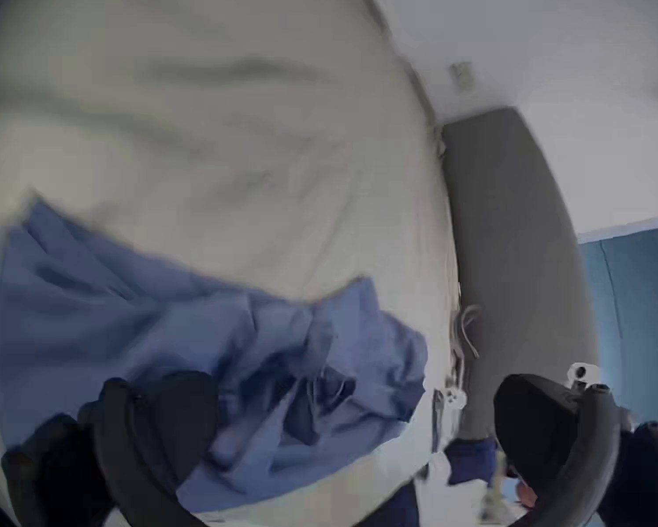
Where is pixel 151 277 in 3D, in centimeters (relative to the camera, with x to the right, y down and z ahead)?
(-10.1, 0.8, 12.0)

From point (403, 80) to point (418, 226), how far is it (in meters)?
0.546

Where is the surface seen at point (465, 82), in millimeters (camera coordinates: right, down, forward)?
(672, -930, 925)

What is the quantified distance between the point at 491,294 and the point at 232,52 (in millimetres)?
956

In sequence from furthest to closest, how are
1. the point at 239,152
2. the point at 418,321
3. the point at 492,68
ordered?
1. the point at 492,68
2. the point at 418,321
3. the point at 239,152

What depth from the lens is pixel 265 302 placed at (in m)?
0.180

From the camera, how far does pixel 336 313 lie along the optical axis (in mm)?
247

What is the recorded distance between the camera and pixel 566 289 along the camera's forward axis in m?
0.590

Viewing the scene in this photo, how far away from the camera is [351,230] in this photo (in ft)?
0.991

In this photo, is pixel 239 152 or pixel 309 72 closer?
pixel 239 152

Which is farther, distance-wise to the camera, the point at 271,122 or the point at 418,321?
the point at 418,321

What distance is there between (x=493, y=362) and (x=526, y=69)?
1372 mm

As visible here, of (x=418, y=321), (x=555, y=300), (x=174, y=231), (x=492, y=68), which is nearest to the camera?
(x=174, y=231)

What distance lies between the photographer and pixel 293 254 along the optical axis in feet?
0.714

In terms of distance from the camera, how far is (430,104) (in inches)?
43.60

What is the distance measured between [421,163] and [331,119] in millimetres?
484

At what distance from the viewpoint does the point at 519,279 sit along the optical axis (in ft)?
2.358

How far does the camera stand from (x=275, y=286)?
0.197m

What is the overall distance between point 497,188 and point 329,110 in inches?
37.92

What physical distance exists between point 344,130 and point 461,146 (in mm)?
1109

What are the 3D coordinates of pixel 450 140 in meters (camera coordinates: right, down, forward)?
(0.650, -0.674, 1.147)

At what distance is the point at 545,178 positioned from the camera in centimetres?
75.9

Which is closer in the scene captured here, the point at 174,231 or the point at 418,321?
the point at 174,231
